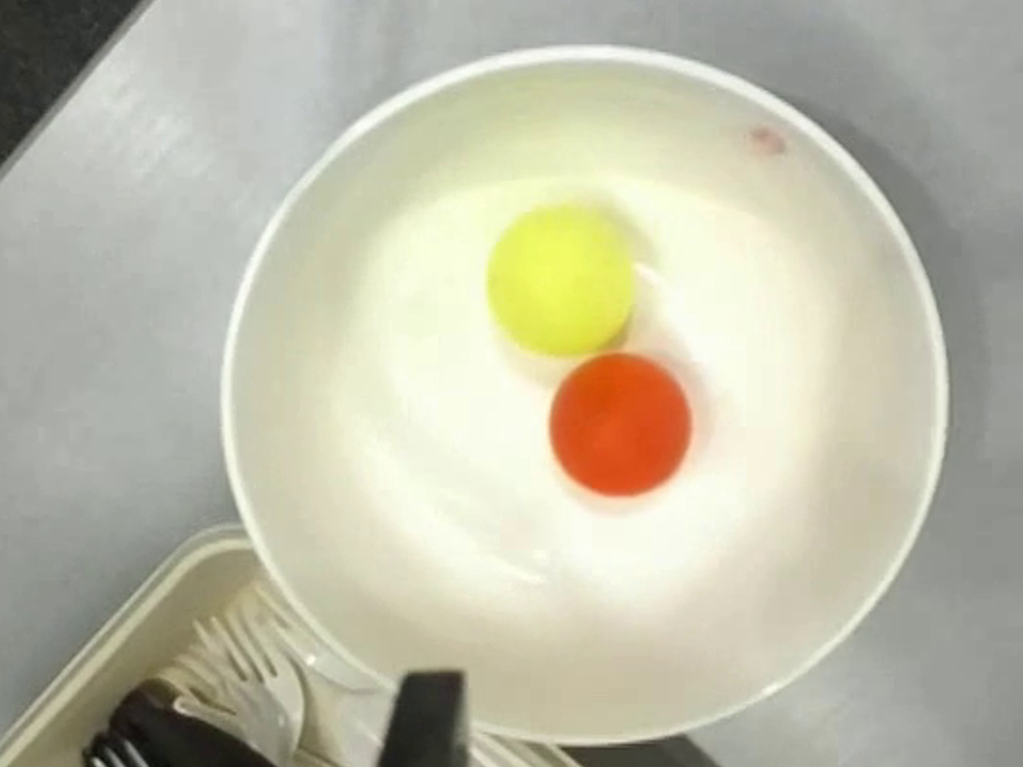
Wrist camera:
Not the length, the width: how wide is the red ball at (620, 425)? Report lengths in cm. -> about 3.8 centimeters
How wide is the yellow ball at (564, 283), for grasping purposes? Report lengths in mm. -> about 39 millimeters
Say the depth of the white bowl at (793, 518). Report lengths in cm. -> about 38.8 centimeters
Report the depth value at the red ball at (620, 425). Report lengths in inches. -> about 14.9 inches
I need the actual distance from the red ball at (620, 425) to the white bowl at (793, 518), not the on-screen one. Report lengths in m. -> about 0.055 meters
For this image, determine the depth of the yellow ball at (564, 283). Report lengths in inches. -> about 14.3 inches
